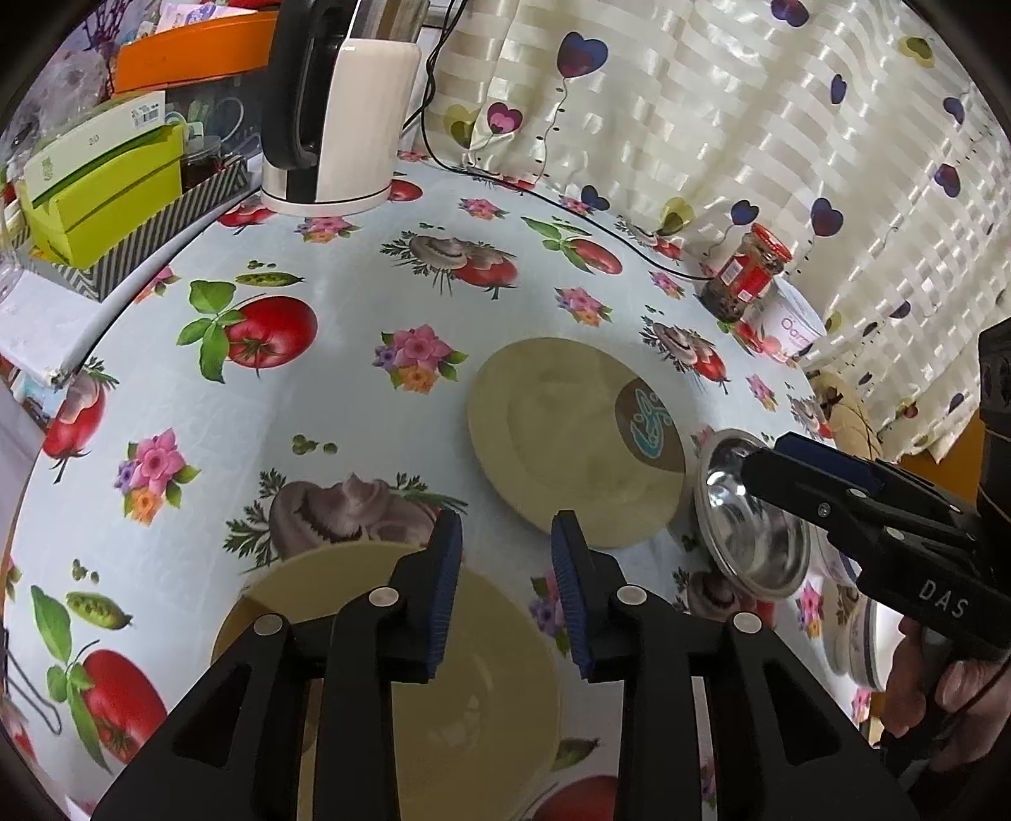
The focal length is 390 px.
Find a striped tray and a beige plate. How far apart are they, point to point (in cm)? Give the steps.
Striped tray: pixel (233, 178), depth ~ 27.7 cm
Beige plate: pixel (567, 429), depth ~ 24.5 cm
Gap across the image ~ 42.3 cm
Depth gap = 27.7 - 24.5 = 3.2 cm
Straight-line distance = sqrt(gap across the image**2 + depth gap**2) = sqrt(42.3**2 + 3.2**2) = 42.4 cm
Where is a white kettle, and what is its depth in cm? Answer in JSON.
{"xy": [310, 129], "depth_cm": 22.3}
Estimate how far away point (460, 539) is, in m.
0.11
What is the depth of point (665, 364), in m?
0.33
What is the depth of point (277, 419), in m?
0.19
